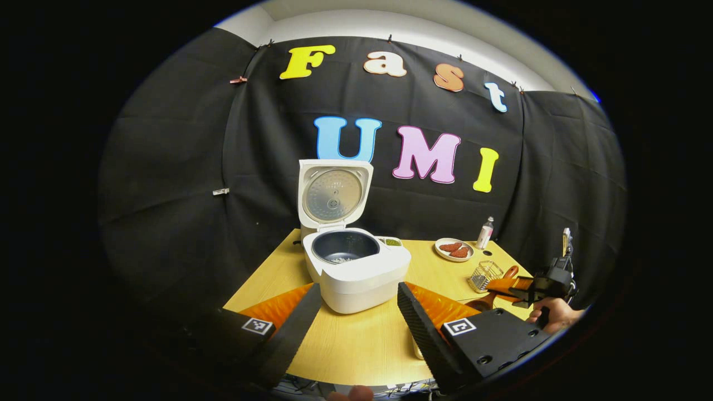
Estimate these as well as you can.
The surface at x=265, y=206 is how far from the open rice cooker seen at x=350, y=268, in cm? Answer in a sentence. Going straight from the open rice cooker seen at x=350, y=268 to the surface at x=265, y=206 covers 74 centimeters.
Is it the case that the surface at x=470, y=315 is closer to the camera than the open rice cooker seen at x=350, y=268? yes
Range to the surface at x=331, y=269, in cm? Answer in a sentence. The camera's distance to the surface at x=331, y=269 comes out to 36 centimeters.
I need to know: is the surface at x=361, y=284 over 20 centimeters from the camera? yes
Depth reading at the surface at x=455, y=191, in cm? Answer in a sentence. From where the picture was taken, the surface at x=455, y=191 is about 89 centimeters away.
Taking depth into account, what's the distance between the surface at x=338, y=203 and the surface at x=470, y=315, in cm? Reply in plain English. Straight-line distance, the surface at x=338, y=203 to the surface at x=470, y=315: 54 centimeters.
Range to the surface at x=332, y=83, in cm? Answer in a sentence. Along the camera's viewing axis, the surface at x=332, y=83 is 72 centimeters out.
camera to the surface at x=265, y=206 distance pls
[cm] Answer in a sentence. The camera sees the surface at x=265, y=206 at a depth of 90 centimeters.
